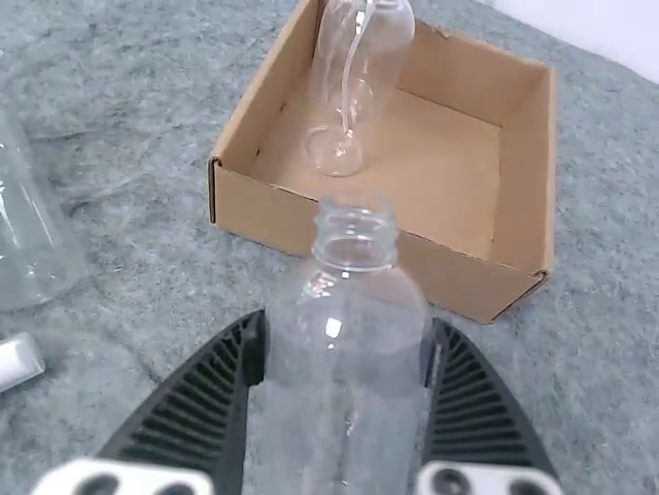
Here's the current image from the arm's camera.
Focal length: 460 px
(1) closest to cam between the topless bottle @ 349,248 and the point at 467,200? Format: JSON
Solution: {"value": "topless bottle @ 349,248"}
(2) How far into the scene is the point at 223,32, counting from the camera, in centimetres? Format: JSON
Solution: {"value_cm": 32.3}
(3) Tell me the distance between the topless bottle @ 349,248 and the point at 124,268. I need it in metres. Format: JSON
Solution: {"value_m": 0.140}
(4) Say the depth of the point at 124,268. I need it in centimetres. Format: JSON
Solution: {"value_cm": 22.0}
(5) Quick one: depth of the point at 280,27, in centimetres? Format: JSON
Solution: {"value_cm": 33.9}
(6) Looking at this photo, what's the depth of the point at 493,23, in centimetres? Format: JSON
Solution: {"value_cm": 40.3}
